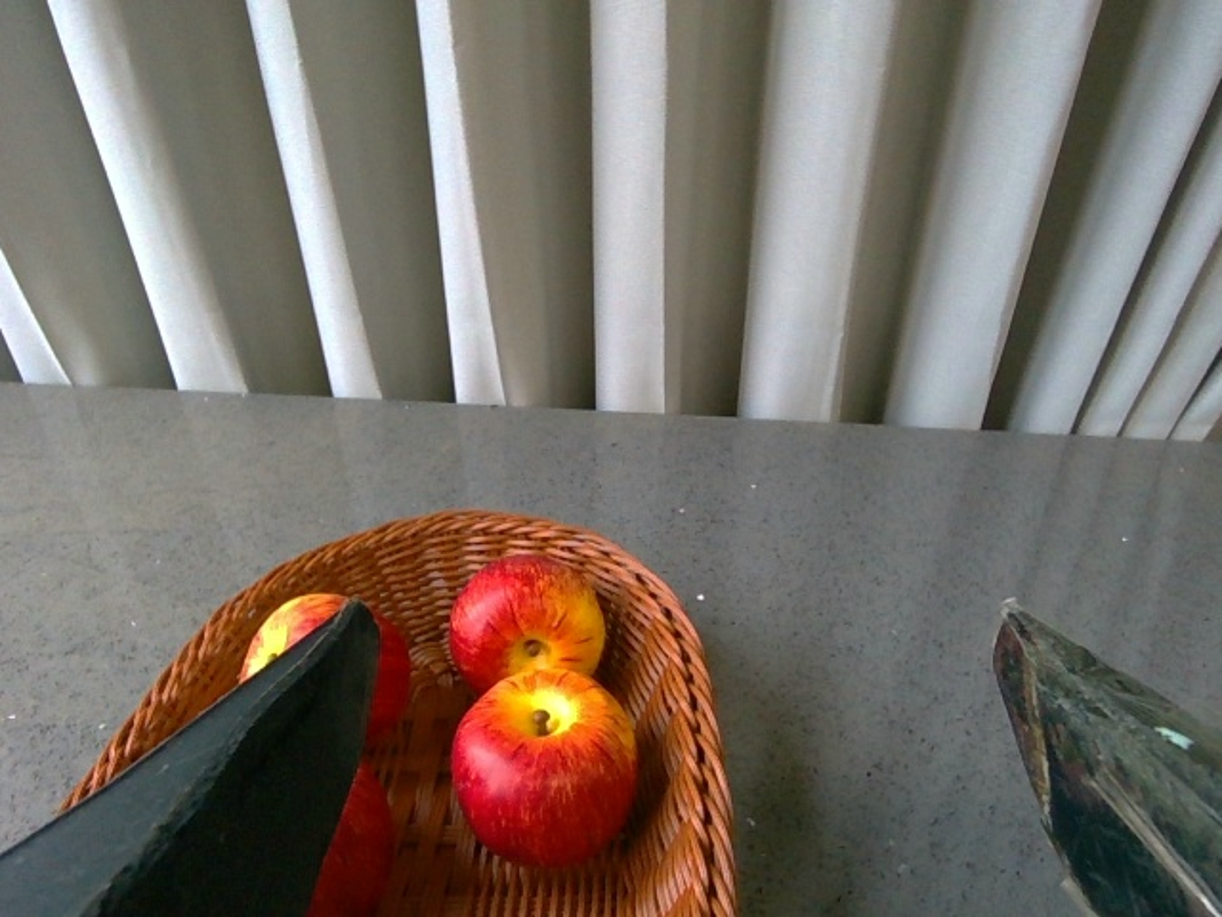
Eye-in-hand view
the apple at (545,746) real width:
0.069 m
